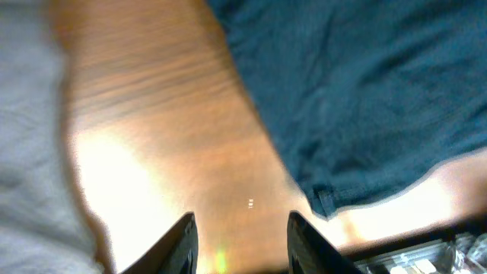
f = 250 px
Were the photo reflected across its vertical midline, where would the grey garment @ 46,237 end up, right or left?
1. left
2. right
2
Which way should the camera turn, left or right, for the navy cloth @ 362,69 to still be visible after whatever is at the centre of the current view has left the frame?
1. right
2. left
1
